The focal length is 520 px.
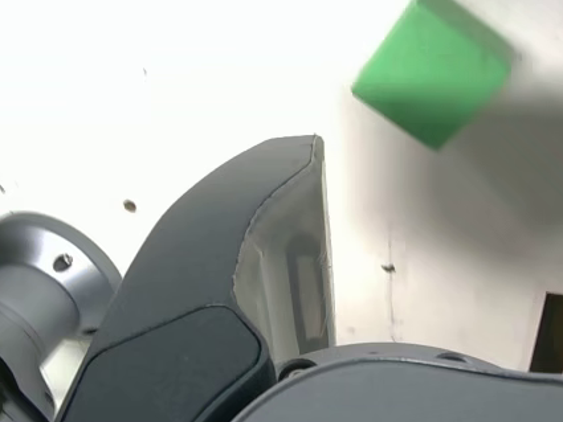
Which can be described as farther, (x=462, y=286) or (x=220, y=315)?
(x=462, y=286)

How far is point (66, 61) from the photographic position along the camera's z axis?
10.39 inches

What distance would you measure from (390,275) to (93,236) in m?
0.185

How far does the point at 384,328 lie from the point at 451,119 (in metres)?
0.160

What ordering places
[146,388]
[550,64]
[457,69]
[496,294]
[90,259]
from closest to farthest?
1. [146,388]
2. [457,69]
3. [550,64]
4. [496,294]
5. [90,259]

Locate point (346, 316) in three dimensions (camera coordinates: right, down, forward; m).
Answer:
(0.039, 0.062, 0.305)

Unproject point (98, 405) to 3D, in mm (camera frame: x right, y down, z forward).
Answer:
(-23, 24, 67)

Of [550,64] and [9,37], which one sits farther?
[9,37]

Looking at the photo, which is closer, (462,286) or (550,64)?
(550,64)

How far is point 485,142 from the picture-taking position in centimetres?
22.1

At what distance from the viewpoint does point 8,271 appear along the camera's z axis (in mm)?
324

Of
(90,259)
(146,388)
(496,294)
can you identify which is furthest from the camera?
(90,259)

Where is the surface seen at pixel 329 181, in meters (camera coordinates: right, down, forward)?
(0.024, -0.015, 0.257)

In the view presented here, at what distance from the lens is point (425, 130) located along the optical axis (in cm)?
18.5

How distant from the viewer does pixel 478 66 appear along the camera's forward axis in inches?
6.54

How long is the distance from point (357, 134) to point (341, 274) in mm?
87

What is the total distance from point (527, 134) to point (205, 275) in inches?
7.15

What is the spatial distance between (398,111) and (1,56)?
21.3cm

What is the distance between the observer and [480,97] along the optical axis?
0.564 feet

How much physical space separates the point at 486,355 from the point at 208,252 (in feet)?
0.834

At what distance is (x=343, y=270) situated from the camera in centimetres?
28.7

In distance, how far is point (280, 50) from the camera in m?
0.227

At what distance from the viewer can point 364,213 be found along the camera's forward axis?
0.859ft
